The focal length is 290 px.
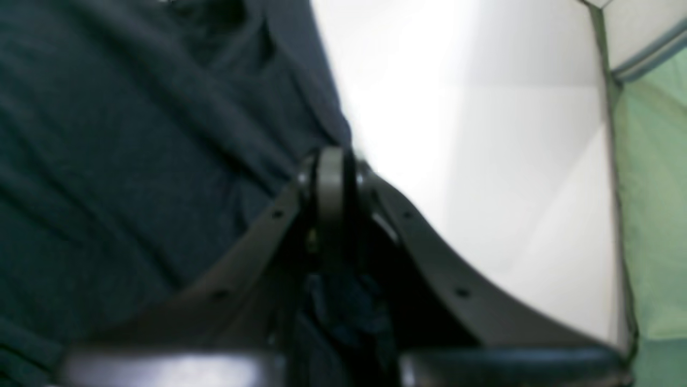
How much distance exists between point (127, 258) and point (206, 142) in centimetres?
7.7

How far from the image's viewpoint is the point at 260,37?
0.652 ft

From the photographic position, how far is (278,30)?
0.653 feet

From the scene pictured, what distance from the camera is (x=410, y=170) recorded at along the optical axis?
222 mm

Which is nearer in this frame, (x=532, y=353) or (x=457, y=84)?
(x=532, y=353)

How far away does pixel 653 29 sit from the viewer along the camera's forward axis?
260mm

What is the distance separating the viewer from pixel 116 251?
0.506 feet

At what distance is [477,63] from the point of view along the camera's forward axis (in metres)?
0.27

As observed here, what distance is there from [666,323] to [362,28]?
0.36m

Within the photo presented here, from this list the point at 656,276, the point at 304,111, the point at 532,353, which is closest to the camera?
the point at 532,353

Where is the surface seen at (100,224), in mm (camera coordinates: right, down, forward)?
(-130, 16, 155)

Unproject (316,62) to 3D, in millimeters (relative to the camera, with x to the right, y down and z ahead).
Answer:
(-18, -90, 200)

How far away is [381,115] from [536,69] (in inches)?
6.85

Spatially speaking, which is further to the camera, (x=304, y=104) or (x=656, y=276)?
(x=656, y=276)

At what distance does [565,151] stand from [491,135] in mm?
78

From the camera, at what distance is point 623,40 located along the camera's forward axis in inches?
11.19

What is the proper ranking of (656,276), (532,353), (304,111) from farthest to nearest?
(656,276) > (304,111) > (532,353)

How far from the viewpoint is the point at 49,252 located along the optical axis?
0.15m

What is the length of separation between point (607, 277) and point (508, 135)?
0.14 m

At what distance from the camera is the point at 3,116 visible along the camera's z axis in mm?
154

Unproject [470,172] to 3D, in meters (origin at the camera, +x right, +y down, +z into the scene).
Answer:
(0.101, -0.017, 0.235)

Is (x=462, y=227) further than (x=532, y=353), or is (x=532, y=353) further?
(x=462, y=227)

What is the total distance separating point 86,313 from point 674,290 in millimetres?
436
